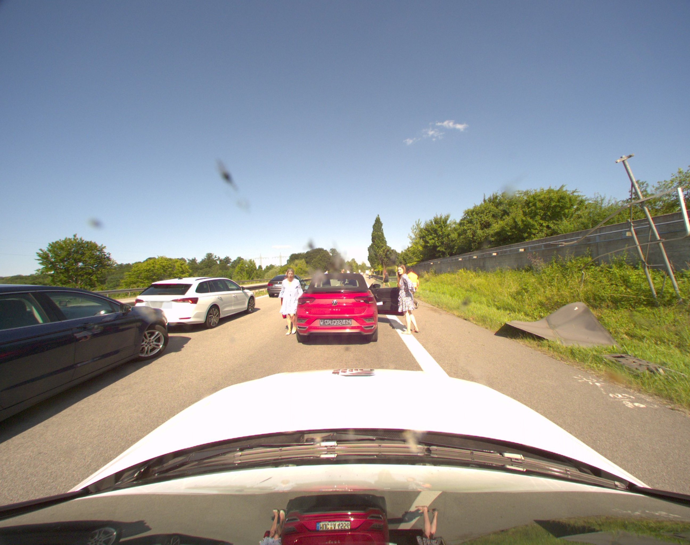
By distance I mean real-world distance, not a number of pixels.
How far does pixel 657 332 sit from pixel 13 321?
10.4 metres

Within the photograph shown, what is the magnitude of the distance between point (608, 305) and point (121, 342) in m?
11.1

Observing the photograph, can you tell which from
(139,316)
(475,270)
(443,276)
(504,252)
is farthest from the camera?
(443,276)

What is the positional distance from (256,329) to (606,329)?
8.78 metres

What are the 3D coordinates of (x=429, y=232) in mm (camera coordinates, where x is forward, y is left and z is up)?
(28933, -8926, 4303)

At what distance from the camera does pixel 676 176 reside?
7.66 metres

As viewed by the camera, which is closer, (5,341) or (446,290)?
(5,341)

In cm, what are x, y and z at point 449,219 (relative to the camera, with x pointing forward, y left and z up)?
(2742, -1055, 544)

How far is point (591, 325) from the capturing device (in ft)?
20.3

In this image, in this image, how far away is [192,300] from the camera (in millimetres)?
6730

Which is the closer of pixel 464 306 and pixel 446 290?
pixel 464 306

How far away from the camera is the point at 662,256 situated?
7.20 metres

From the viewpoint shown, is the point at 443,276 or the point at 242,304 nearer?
the point at 242,304

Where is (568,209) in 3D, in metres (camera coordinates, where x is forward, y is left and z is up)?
(13.12, -11.12, 3.07)

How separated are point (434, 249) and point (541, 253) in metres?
18.4

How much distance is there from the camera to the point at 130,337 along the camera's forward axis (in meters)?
4.14

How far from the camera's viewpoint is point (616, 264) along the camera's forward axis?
27.0 ft

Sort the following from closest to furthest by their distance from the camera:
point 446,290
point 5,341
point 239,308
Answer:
1. point 5,341
2. point 239,308
3. point 446,290

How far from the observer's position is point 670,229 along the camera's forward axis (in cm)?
699

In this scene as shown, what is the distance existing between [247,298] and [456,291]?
1233cm

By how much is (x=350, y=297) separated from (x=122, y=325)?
3.74 metres

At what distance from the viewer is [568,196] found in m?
12.9

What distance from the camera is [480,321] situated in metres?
7.45
